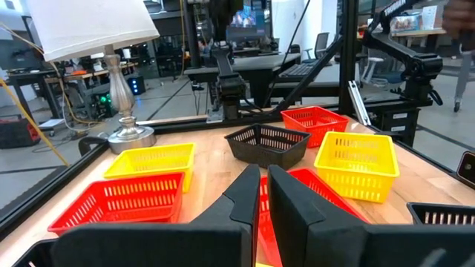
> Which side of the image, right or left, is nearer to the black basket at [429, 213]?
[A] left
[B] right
B
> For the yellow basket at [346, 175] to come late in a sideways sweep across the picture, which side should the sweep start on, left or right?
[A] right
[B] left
B
